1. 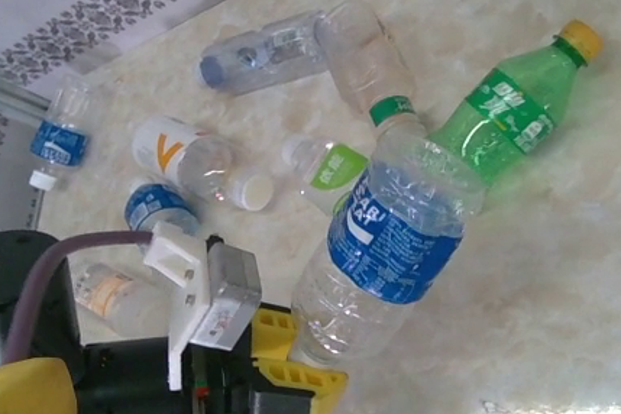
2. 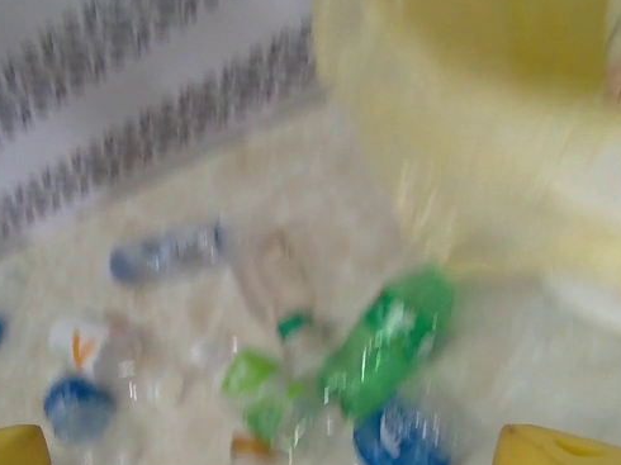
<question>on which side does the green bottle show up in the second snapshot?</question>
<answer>Right</answer>
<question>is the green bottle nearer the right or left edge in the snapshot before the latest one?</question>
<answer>Right</answer>
